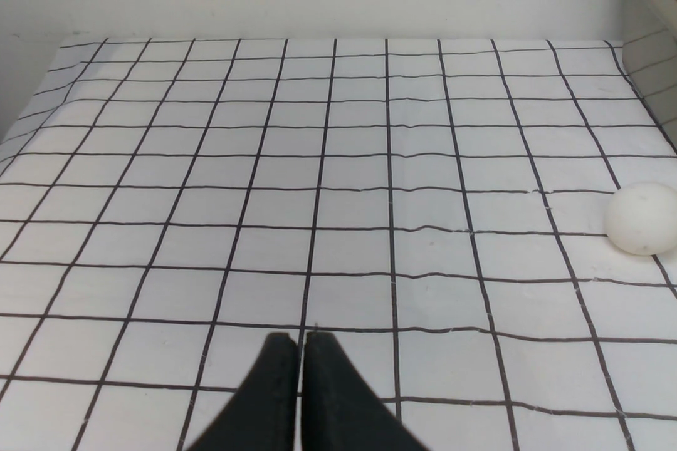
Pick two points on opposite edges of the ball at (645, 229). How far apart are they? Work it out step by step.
Real size ≈ 4.1 cm
Endpoints: (645, 182), (645, 255)
Apparent size = 255 - 182 = 73 px
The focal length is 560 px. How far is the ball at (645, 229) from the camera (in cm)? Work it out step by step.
Distance = focal length × real size / apparent size = 560 × 4.1 / 73 = 31.5 cm
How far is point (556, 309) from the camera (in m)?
0.278
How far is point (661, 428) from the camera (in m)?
0.231
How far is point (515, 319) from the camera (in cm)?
27.5
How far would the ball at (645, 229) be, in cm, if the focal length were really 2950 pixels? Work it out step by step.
Distance = focal length × real size / apparent size = 2950 × 4.1 / 73 = 165.7 cm
